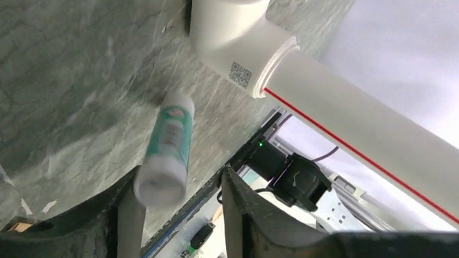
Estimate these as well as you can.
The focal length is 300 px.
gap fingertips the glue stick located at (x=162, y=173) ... 0.029 m.
